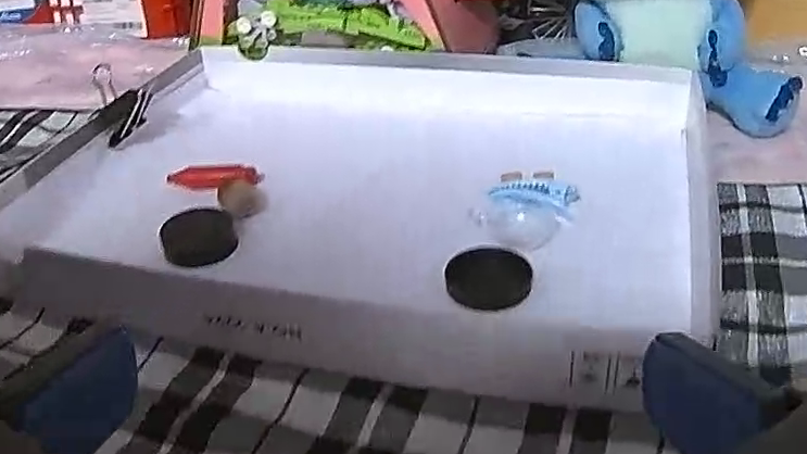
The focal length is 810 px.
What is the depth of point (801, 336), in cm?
25.8
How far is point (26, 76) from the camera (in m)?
0.547
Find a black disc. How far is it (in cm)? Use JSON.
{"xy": [488, 278], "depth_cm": 30.2}
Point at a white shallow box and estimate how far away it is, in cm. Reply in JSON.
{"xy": [379, 155], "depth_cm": 40.1}
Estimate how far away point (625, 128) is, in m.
0.407
